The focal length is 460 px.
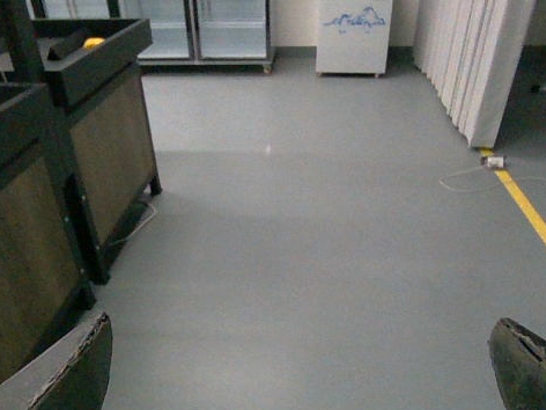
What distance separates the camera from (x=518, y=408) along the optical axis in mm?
89

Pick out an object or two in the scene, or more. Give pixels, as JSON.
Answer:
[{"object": "grey floor", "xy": [332, 234]}]

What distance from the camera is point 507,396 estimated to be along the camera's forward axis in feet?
0.304

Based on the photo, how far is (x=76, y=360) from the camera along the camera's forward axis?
0.080 metres

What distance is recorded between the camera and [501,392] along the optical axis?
96 mm

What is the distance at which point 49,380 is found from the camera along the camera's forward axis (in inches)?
2.87

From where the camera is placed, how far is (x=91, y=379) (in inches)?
3.36
